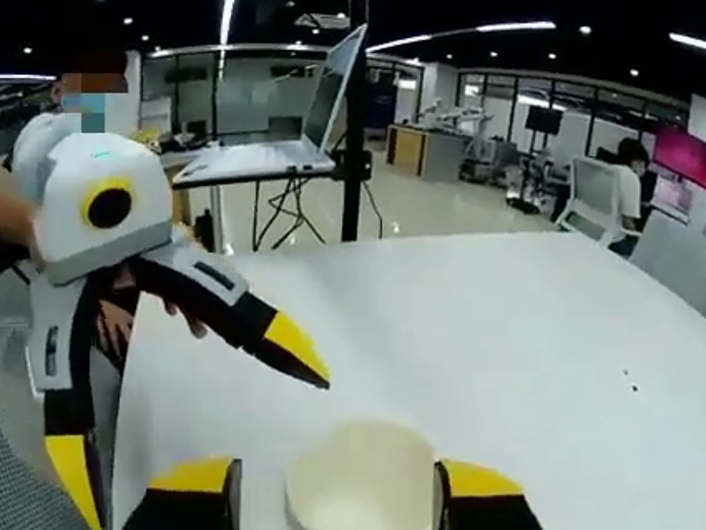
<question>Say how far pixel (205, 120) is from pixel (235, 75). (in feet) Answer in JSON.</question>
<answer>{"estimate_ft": 3.3}</answer>
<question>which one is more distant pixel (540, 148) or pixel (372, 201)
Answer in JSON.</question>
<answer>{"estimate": "pixel (540, 148)"}</answer>
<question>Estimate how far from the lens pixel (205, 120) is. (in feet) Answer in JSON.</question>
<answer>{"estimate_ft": 18.6}</answer>
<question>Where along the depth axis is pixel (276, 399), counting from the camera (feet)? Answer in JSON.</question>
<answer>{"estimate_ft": 1.0}</answer>
